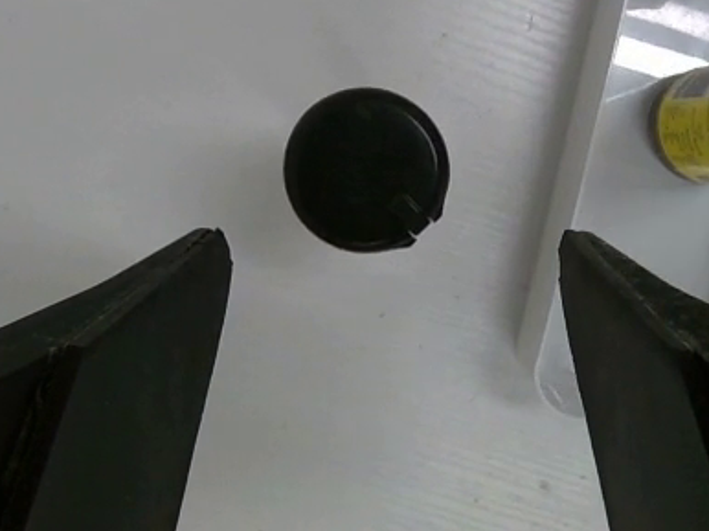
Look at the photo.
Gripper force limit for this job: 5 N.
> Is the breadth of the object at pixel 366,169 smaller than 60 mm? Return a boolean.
true
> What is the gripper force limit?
The gripper force limit is 5 N.
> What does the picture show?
A round black object sits on a pale surface between two dark gripper fingers, with part of a yellow item in a light-coloured tray at the right.
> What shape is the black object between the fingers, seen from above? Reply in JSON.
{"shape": "round"}
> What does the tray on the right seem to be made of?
Smooth, shiny plastic
